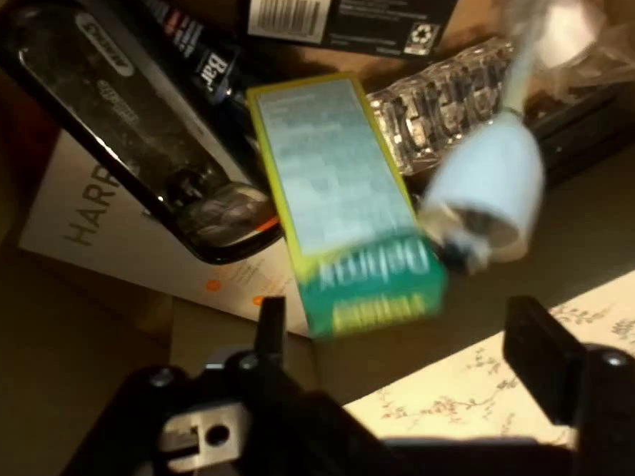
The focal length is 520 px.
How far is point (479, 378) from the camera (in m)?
0.457
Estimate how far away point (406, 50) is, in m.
0.237
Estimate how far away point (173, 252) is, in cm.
29.7
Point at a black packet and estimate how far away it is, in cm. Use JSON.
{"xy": [389, 26], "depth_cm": 22.8}
